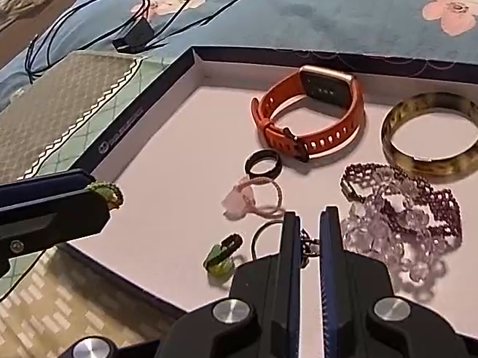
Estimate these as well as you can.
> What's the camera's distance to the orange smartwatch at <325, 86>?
28.6 cm.
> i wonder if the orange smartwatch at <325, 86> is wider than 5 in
No.
